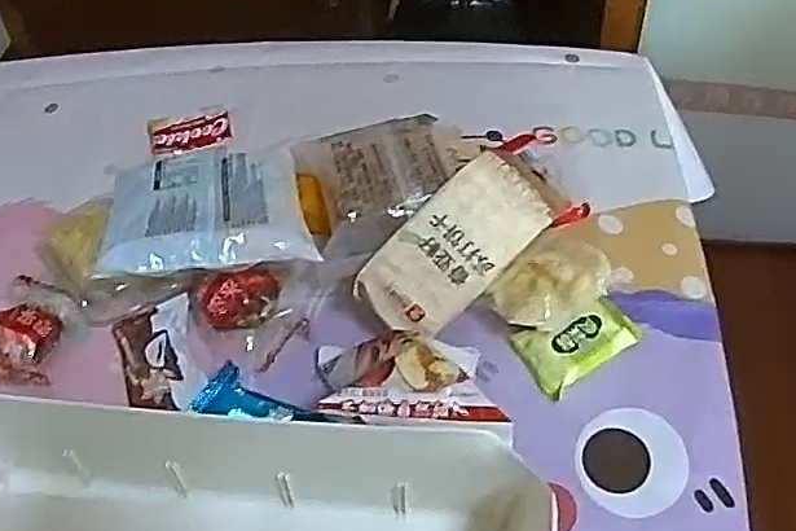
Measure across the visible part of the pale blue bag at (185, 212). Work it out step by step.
Actual span ≈ 12.0 cm
Edges: (108, 222), (298, 200)
Apparent span = sqrt((298 - 108)^2 + (222 - 200)^2) = 191 px
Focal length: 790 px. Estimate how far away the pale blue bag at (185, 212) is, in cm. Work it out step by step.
Depth = focal length * actual span / apparent span = 790 * 12.0 / 191 = 49.6 cm
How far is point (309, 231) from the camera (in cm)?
48.1
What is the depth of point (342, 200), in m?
0.466
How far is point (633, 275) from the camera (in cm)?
48.5
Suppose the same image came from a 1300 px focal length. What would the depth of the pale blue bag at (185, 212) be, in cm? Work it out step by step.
Depth = focal length * actual span / apparent span = 1300 * 12.0 / 191 = 81.7 cm
